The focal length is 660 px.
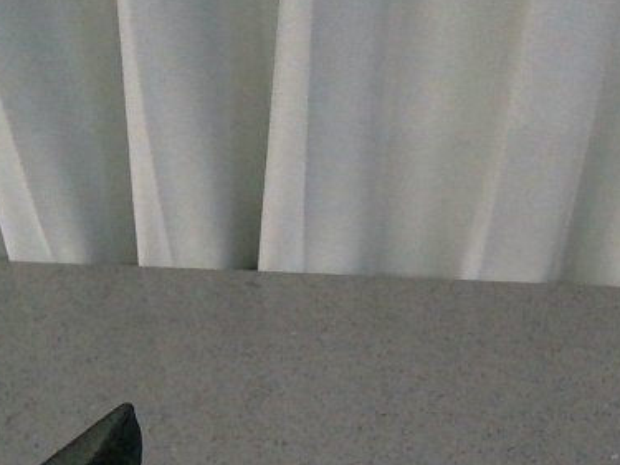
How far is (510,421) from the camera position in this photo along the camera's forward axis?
481 millimetres

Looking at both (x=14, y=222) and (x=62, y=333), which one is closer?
(x=62, y=333)

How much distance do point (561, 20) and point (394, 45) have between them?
5.44 inches

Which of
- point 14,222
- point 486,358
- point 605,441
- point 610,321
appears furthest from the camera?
point 14,222

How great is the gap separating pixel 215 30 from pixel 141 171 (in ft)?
0.48

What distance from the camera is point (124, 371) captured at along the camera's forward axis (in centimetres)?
53.6

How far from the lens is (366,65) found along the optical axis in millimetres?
575

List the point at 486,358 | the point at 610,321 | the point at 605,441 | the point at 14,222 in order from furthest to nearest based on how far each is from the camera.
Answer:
1. the point at 14,222
2. the point at 610,321
3. the point at 486,358
4. the point at 605,441

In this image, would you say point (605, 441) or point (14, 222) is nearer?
point (605, 441)

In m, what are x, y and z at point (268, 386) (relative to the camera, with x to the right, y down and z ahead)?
(-0.033, 0.123, 0.521)

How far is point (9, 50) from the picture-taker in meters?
0.58

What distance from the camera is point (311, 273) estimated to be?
68.3cm

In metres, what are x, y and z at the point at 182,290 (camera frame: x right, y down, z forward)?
(-0.124, 0.058, 0.655)

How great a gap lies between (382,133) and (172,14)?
0.680 feet

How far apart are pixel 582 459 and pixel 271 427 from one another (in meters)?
0.22

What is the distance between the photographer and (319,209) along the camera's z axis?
2.118ft

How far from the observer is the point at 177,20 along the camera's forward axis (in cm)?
56.2

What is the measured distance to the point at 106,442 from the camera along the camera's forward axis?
87mm

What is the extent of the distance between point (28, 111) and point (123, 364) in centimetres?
24.5

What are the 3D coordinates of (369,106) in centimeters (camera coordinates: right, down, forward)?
(5.4, -11.1, 59.7)

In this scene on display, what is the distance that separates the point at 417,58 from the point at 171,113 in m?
0.22

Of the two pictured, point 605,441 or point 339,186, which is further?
point 339,186

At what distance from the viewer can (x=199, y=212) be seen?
65.8 cm
